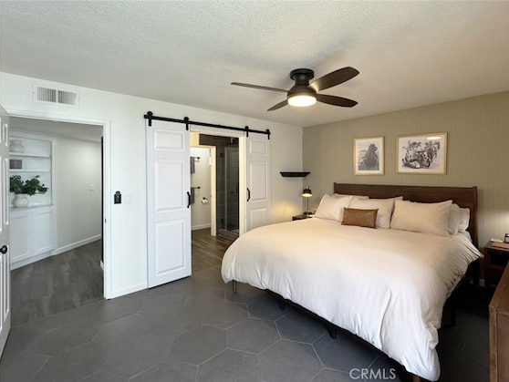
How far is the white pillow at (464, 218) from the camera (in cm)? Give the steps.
Endpoints: (465, 207), (463, 232)
Physical size ≈ 30.5 cm
Size in pixels = √((465 - 463)² + (232 - 207)²) = 25 px
Focal length ≈ 260 px
Depth = focal length × physical size / size in pixels = 260 × 30.5 / 25 = 317.2 cm
